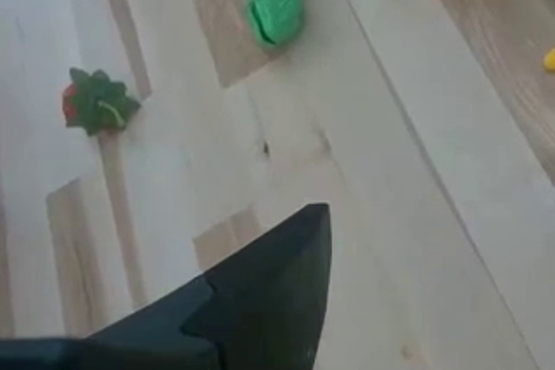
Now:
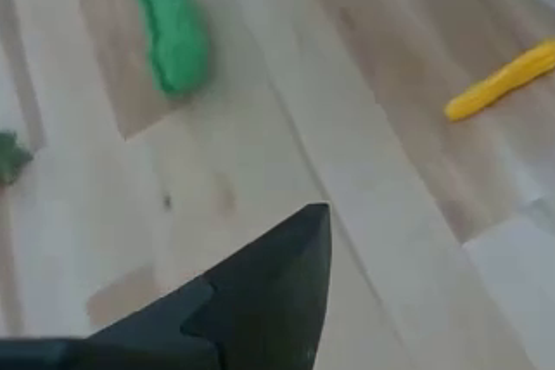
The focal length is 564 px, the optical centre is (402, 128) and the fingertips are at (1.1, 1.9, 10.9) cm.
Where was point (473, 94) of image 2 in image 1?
out of view
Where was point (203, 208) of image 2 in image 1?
[299, 155]
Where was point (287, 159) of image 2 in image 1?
[382, 110]
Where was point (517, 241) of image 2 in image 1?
out of view
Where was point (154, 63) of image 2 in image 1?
[252, 15]
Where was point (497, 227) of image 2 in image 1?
out of view
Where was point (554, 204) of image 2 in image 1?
out of view
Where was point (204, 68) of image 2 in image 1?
[299, 20]
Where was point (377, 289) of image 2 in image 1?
[474, 238]
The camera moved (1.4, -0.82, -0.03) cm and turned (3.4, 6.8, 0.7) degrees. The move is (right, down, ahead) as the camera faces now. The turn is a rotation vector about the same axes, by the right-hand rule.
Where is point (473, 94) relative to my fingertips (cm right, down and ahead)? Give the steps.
In image 1: out of view, so can't triangulate
Depth ~ 27.5 cm
Right of the camera = (x - centre x) * depth / focal length = (473 - 402) * 27.5 / 564 = 3.5 cm
Down from the camera = (y - centre y) * depth / focal length = (94 - 128) * 27.5 / 564 = -1.7 cm
Offset = (right, down, depth) - fingertips = (3.5, -1.7, 27.5) - (1.1, 1.9, 10.9) = (2.4, -3.6, 16.6) cm
Would the fingertips close on that exact spot? no
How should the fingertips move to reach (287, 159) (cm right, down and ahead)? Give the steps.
In image 1: (382, 110)
Lens distortion: small
With the camera's turn undone = (382, 110) rotated by (-3.4, -6.8, -0.7) degrees = (314, 144)
Parallax in x = 314 - 287 = 27 px
Pixels from centre = 314 - 402 = -88 px
Depth = (focal length * move right - pixels from centre * move ahead) / parallax = (564 * 1.4 - (-88) * (-0.03)) / 27 = (789.6 - 2.64) / 27 = 786.96 / 27 = 29.1 cm
Right of the camera = (x - centre x) * depth / focal length = (287 - 402) * 29.1 / 564 = -5.9 cm
Down from the camera = (y - centre y) * depth / focal length = (159 - 128) * 29.1 / 564 = 1.6 cm
Offset = (right, down, depth) - fingertips = (-5.9, 1.6, 29.1) - (1.1, 1.9, 10.9) = (-7.0, -0.3, 18.2) cm
Would the fingertips close on that exact spot? no
